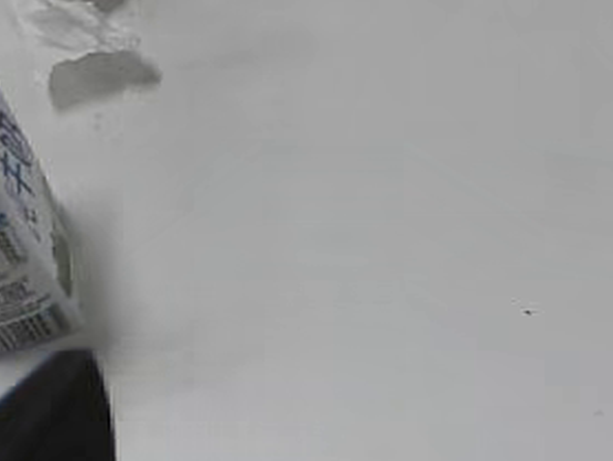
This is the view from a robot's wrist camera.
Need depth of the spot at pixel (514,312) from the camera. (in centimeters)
37.2 centimeters
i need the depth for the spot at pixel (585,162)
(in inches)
16.1 inches
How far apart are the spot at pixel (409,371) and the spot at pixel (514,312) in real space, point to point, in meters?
0.043 meters
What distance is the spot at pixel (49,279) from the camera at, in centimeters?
36.3 centimeters
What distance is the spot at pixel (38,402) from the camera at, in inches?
4.1 inches
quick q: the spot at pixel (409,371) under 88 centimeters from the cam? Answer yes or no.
yes
